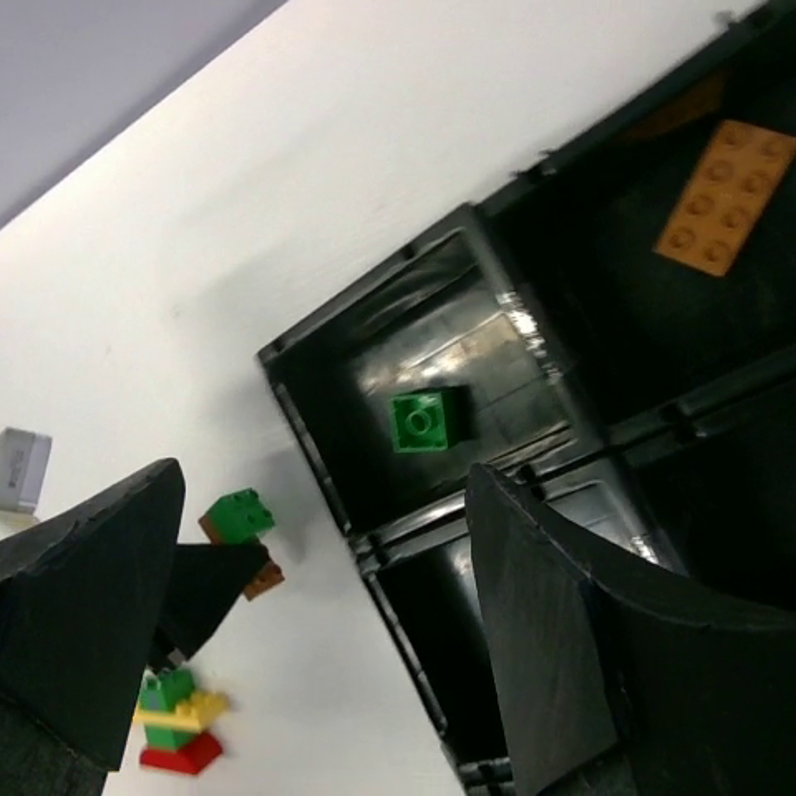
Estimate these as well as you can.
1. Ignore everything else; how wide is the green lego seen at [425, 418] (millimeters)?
Approximately 37 millimeters
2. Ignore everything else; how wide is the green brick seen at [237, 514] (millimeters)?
Approximately 34 millimeters
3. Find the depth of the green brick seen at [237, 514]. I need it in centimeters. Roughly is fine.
Approximately 41 centimeters
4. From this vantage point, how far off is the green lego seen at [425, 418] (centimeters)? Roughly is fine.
Approximately 37 centimeters
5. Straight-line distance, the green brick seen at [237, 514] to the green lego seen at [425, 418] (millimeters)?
Approximately 138 millimeters
